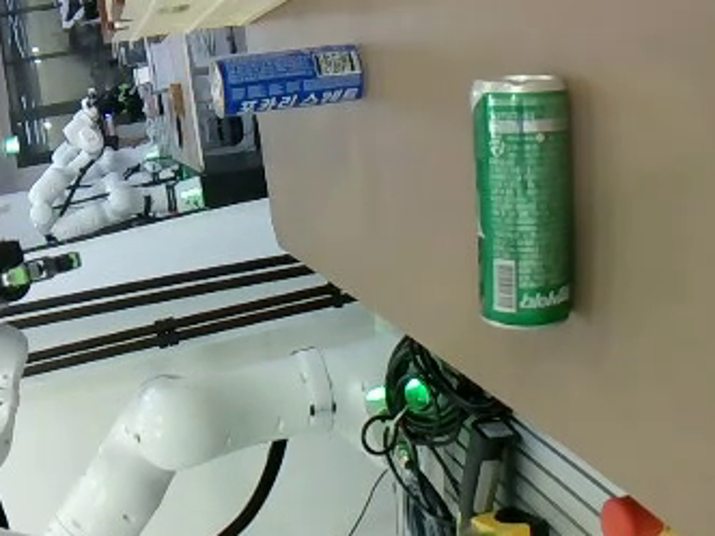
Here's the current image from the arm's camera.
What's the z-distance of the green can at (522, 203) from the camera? 41.5 centimetres.
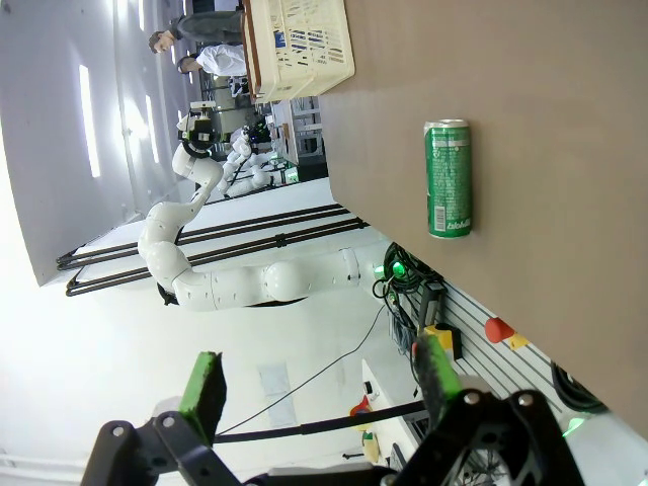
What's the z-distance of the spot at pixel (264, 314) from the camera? 208.6 centimetres.
